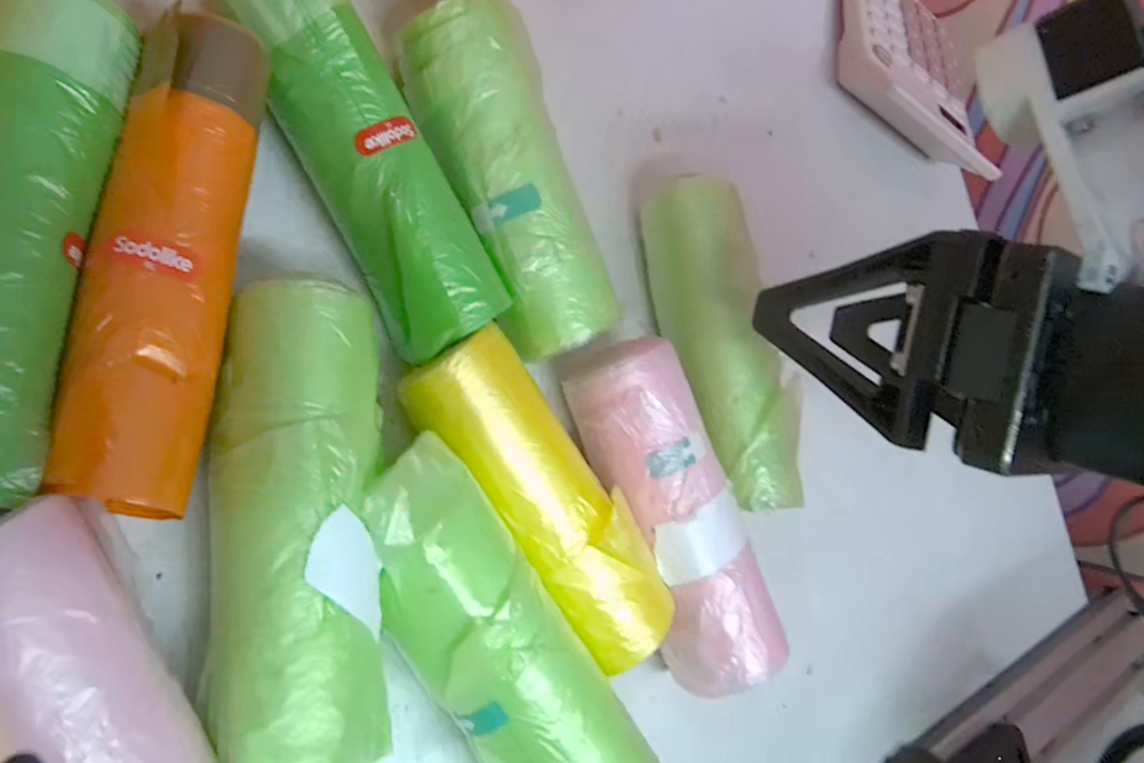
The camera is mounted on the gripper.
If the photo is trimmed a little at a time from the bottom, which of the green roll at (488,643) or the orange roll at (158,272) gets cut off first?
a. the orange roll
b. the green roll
b

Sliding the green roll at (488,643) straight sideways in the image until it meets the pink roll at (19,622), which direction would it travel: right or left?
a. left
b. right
a

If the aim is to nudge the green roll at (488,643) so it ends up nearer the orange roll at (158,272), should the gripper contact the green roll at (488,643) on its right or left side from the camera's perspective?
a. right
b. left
a

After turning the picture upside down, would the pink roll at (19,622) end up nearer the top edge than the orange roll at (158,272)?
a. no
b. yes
b

